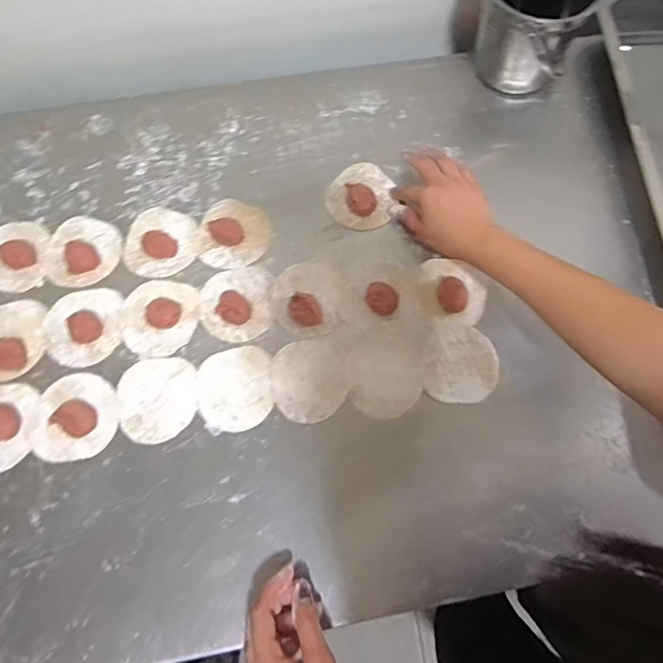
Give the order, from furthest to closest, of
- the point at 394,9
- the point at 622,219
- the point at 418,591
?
the point at 394,9 → the point at 622,219 → the point at 418,591

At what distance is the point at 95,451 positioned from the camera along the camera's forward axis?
1.795ft

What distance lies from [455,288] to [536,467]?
19.6 cm

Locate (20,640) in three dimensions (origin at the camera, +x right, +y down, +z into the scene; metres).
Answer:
(-0.265, 0.262, 0.518)

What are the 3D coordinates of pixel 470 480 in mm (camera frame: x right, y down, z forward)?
(138, 142, 503)

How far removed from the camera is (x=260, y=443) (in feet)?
1.751

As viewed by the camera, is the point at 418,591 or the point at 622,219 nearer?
the point at 418,591

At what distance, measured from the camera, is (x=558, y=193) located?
554 mm

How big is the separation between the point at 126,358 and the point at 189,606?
0.791 ft

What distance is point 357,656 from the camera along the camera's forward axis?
47.26 inches

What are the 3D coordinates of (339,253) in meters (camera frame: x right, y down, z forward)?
(0.011, -0.091, 0.568)

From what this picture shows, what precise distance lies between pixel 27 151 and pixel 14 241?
12.0 cm

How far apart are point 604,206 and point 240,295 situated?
43.2 centimetres

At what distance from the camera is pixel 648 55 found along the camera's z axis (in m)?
0.639

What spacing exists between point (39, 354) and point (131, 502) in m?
0.187

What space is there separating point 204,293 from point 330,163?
21.2cm

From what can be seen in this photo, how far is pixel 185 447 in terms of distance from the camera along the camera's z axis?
54.0 centimetres

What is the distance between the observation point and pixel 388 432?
0.520 meters

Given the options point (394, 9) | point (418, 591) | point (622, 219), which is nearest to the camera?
point (418, 591)

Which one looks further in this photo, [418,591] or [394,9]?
[394,9]

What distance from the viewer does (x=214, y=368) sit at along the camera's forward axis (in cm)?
55.3

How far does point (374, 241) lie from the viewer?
1.865 ft
